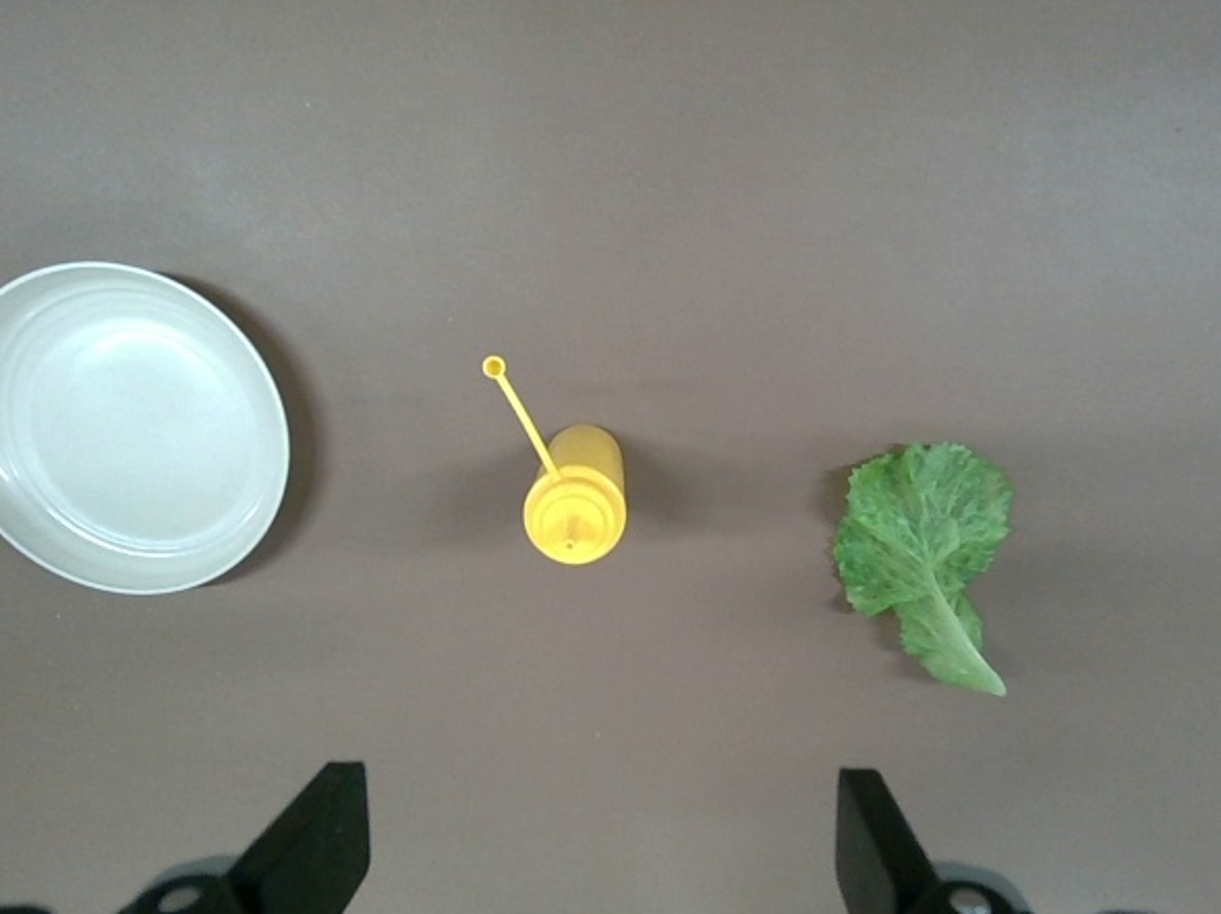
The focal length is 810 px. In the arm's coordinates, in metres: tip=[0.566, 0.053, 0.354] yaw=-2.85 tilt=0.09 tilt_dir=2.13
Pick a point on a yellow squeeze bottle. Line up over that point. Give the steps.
Yellow squeeze bottle: at (577, 496)
Spot straight below the gripper: (623, 533)
Error right in the picture ≈ -0.020 m
Error up in the picture ≈ 0.019 m
Picture right, in the arm's axes = (cos(yaw), sin(yaw)) = (cos(-2.85), sin(-2.85)) = (-0.958, -0.287)
Picture up, in the arm's axes = (-sin(yaw), cos(yaw)) = (0.287, -0.958)
Move = error right × picture right + error up × picture up = -0.020 × (-0.958, -0.287) + 0.019 × (0.287, -0.958) = (0.025, -0.012) m
Target = tip + move = (0.566, 0.053) + (0.025, -0.012) = (0.591, 0.041) m
Distance to move = √(0.025² + (-0.012)²) = 0.028 m
Lined up before the move (within 0.02 m)? 0.028 ≥ 0.02, so no
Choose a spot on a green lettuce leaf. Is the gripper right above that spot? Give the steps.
Green lettuce leaf: at (921, 531)
Spot straight below the gripper: (623, 533)
Error right in the picture ≈ 0.186 m
Error up in the picture ≈ -0.035 m
Picture right, in the arm's axes = (cos(yaw), sin(yaw)) = (cos(-2.85), sin(-2.85)) = (-0.958, -0.287)
Picture up, in the arm's axes = (-sin(yaw), cos(yaw)) = (0.287, -0.958)
Move = error right × picture right + error up × picture up = 0.186 × (-0.958, -0.287) + (-0.035) × (0.287, -0.958) = (-0.188, -0.020) m
Target = tip + move = (0.566, 0.053) + (-0.188, -0.020) = (0.378, 0.033) m
Distance to move = √((-0.188)² + (-0.020)²) = 0.189 m
Lined up (within 0.02 m)? 0.189 ≥ 0.02, so no
